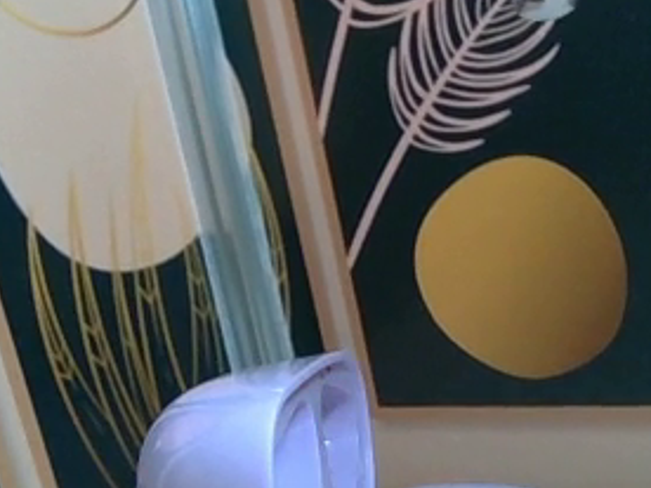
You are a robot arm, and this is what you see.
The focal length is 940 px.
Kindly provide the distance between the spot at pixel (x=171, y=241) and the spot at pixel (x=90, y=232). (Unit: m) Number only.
0.086
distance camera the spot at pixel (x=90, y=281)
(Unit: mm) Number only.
726
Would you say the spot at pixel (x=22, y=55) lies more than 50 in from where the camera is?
Nope
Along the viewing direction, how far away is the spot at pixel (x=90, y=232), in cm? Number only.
73.1
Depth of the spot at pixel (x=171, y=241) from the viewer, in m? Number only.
0.803
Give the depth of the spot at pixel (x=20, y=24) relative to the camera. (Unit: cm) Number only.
69.8
